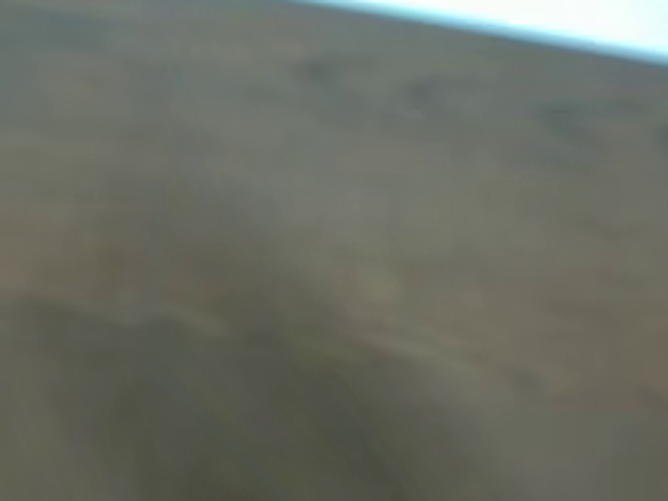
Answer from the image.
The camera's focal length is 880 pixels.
How far away from the viewer does the point at 478,25 sit? -> 75.3 cm
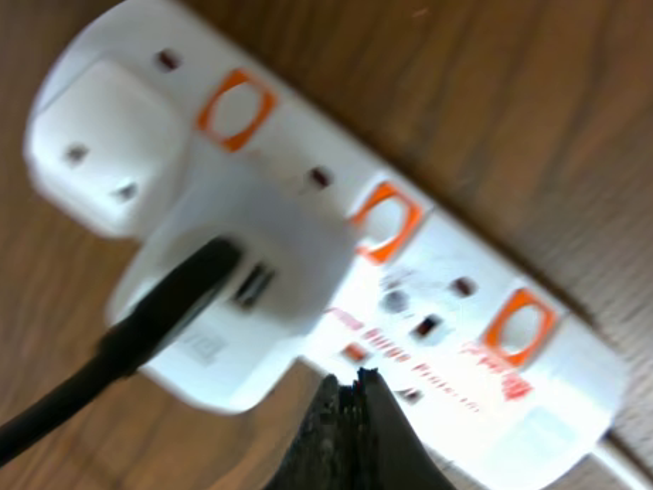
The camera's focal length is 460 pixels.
How far away from the viewer does the point at 533,286 sit? -> 14.4 cm
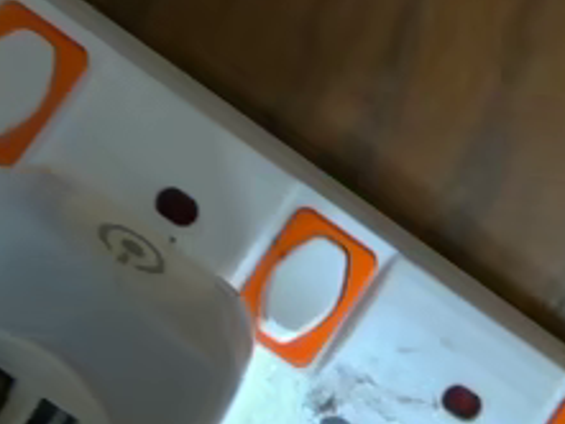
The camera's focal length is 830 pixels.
How far away from the viewer does the point at 264,77 sit? -> 14.7 cm
